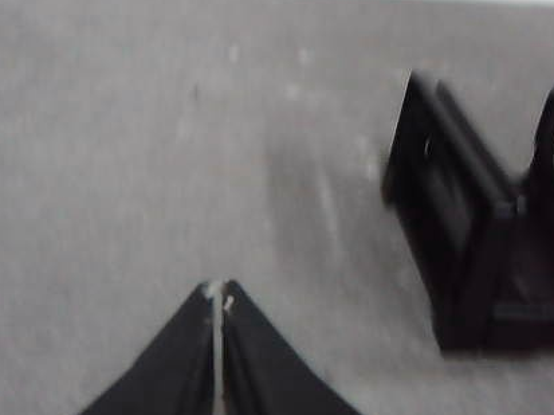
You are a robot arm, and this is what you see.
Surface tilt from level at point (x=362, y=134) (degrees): 0°
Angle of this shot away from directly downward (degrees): 53°
